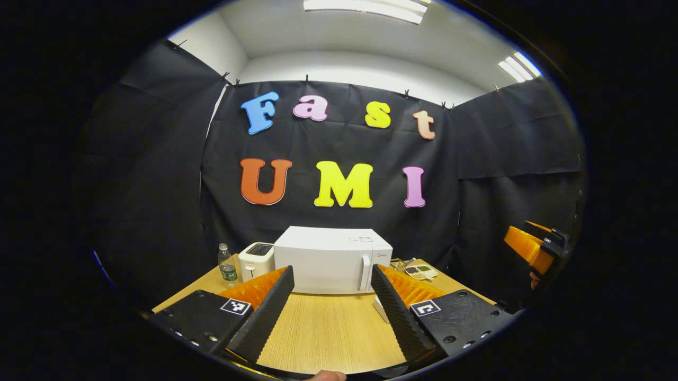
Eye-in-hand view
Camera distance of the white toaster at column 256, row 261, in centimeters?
49 cm
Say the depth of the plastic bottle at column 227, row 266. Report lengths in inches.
17 in
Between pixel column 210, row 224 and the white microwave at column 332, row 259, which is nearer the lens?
the white microwave at column 332, row 259
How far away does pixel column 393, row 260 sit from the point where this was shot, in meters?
0.85 m
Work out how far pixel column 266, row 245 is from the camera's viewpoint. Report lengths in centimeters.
64 cm
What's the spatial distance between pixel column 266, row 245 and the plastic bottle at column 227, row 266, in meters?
0.22 m
